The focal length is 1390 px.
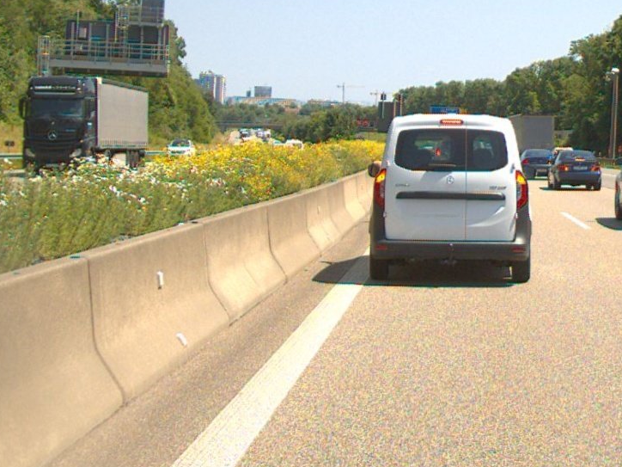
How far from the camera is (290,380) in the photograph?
901 centimetres

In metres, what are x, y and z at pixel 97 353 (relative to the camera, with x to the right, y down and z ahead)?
(-1.17, 0.63, 8.01)

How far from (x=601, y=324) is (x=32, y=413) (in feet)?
20.4

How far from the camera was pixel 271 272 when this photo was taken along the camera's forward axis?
46.8 ft

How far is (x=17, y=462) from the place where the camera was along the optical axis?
247 inches

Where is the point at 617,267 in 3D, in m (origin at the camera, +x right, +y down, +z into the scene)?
(3.86, 0.41, 17.29)

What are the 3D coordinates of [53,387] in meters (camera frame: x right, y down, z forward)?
(-1.26, 0.72, 7.17)

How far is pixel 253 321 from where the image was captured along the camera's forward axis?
474 inches

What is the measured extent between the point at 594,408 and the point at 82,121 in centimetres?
5186

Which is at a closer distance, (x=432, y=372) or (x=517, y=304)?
(x=432, y=372)

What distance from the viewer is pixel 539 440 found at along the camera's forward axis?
7.10 meters

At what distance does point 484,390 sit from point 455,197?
5839mm

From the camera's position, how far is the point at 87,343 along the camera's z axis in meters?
7.87

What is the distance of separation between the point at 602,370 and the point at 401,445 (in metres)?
2.71

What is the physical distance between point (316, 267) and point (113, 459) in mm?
10196

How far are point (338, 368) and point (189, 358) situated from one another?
1.05 meters

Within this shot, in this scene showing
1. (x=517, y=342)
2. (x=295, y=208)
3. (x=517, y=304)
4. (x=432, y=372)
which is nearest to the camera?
(x=432, y=372)

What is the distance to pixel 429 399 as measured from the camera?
27.3 ft

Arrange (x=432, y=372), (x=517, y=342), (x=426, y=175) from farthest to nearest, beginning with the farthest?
1. (x=426, y=175)
2. (x=517, y=342)
3. (x=432, y=372)

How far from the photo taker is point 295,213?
56.4 ft

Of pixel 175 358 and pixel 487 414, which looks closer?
pixel 487 414

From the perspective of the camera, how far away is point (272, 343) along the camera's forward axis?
1068 cm

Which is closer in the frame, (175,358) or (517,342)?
(175,358)
